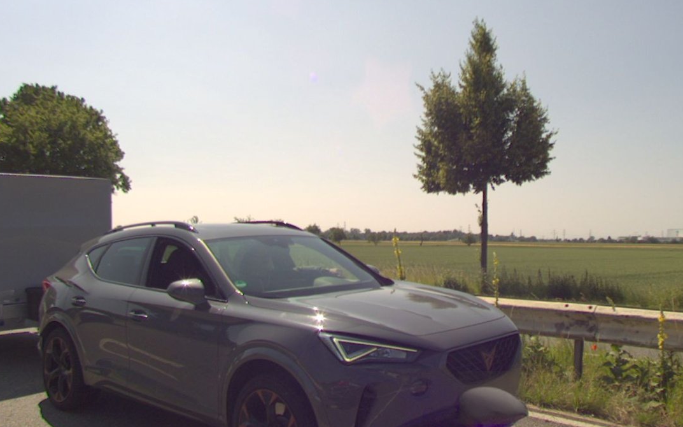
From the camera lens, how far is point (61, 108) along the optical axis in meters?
48.5

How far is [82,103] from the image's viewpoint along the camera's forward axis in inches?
2000

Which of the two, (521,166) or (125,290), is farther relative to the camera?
(521,166)

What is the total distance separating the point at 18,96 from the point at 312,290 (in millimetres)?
51025

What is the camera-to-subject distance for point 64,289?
5257 millimetres

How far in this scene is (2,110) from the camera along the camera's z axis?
155 ft

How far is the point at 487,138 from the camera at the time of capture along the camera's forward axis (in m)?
21.8

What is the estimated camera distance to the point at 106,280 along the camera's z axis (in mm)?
4927

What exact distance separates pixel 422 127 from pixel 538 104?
422cm

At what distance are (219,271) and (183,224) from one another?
1.88ft

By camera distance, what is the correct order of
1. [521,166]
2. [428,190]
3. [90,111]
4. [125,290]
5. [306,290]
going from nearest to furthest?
[306,290] → [125,290] → [521,166] → [428,190] → [90,111]

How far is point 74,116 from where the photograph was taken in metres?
44.9

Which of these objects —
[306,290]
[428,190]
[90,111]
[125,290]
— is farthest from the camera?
[90,111]

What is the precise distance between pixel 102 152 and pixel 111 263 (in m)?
48.4

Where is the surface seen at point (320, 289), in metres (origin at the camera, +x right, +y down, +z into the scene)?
(-0.14, 0.51, 4.43)

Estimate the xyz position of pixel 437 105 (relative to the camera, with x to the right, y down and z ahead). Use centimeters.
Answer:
(347, -377, 2276)

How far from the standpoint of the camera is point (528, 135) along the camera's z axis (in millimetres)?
21514

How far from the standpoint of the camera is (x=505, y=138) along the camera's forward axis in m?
23.2

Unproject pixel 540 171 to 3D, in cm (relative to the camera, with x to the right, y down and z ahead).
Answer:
(746, -151, 2356)

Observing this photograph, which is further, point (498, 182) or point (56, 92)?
point (56, 92)

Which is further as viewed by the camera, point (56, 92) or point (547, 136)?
point (56, 92)

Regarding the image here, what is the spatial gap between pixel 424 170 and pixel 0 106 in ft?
120

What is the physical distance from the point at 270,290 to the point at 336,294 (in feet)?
1.59
